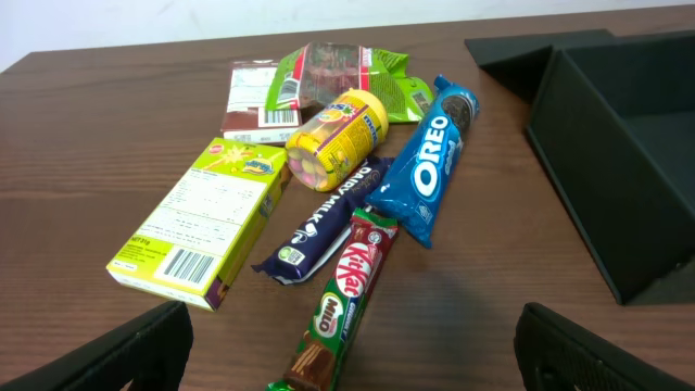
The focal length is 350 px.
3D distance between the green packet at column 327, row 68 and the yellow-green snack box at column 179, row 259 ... 25.9 centimetres.
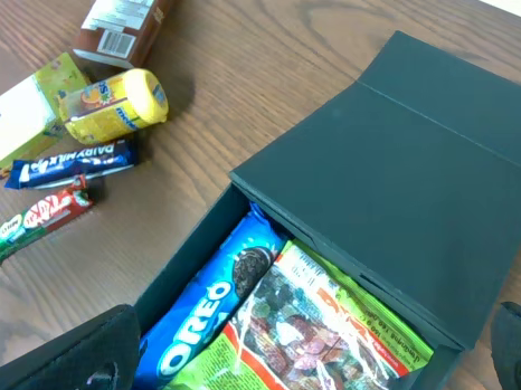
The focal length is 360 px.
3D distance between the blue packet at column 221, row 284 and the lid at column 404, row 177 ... 16.9 centimetres.
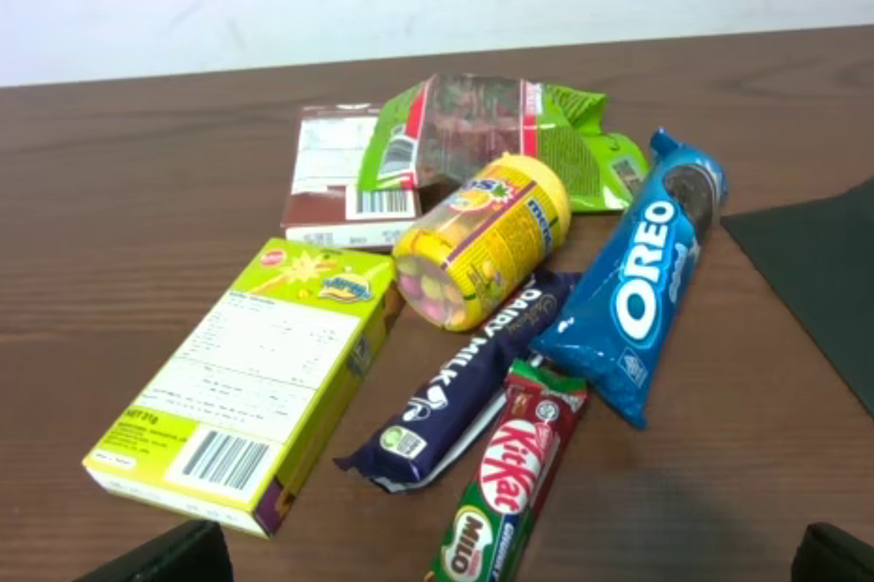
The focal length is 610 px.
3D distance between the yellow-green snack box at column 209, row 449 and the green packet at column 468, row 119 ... 26.1 centimetres.
